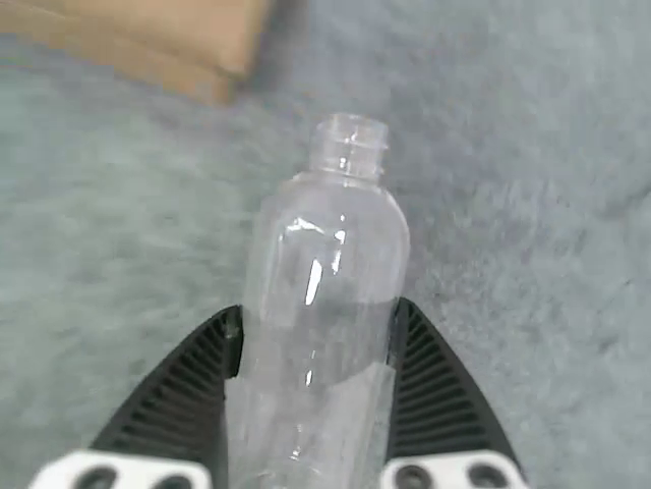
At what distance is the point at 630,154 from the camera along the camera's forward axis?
0.32m

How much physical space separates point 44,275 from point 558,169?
1.014 ft

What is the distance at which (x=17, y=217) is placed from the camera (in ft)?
0.74

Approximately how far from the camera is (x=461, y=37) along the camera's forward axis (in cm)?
28.5

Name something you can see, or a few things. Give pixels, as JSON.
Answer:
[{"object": "clear uncapped bottle", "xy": [326, 276]}]

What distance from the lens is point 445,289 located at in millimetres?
285

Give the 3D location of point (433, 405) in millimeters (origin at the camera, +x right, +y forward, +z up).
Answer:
(20, 93, -32)

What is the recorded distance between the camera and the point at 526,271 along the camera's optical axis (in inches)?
11.84

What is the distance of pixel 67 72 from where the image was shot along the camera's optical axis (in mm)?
230

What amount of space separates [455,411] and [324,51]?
226 mm

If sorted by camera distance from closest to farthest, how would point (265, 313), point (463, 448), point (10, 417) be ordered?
point (463, 448), point (265, 313), point (10, 417)

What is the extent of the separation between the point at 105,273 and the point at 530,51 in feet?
0.94

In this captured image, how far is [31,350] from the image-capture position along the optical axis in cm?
22.6

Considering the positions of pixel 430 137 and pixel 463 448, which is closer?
pixel 463 448

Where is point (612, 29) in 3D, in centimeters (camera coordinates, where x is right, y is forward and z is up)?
(19.2, 31.7, 15.0)

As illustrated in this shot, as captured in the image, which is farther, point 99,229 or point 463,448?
point 99,229

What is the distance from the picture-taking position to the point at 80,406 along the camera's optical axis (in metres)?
0.23
